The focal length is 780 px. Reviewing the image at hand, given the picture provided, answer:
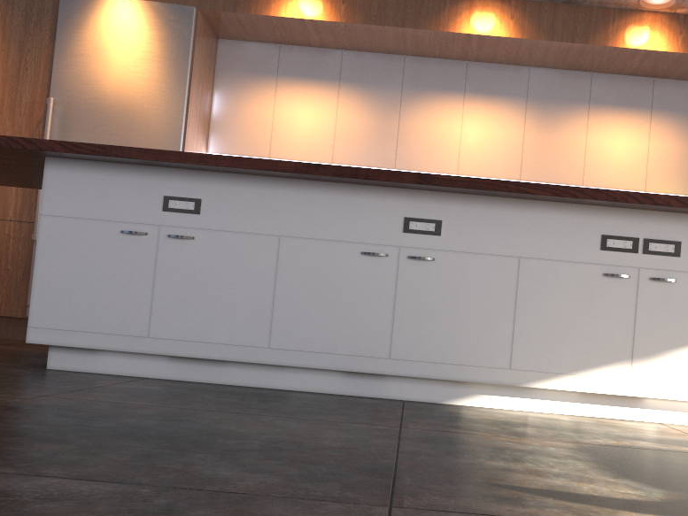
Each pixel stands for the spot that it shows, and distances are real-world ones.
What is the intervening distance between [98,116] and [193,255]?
2.66 meters

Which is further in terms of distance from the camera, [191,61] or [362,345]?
[191,61]

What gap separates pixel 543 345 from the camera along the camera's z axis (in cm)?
327

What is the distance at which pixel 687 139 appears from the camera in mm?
5921

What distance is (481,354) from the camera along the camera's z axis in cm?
329

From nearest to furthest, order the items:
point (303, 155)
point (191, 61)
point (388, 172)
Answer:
point (388, 172) → point (191, 61) → point (303, 155)

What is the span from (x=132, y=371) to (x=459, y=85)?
12.1 ft

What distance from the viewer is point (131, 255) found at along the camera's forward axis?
346 centimetres

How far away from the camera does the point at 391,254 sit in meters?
3.37

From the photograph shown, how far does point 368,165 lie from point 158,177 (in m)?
2.83

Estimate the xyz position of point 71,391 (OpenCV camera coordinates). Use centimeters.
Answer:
(-90, 45, 269)

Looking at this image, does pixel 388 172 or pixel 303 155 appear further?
pixel 303 155

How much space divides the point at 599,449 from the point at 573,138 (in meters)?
4.18

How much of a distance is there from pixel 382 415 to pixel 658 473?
1.06m

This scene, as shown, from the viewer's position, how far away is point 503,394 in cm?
333

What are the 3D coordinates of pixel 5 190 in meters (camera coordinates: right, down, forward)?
(-2.35, -0.46, 5.76)

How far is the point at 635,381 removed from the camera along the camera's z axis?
323 cm

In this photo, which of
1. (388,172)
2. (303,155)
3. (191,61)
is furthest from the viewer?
(303,155)

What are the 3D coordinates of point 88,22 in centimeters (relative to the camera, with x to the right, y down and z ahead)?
(-177, -163, 576)

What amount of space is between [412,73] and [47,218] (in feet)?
11.3

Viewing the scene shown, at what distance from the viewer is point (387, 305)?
335cm

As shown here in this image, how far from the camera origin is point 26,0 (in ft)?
19.3
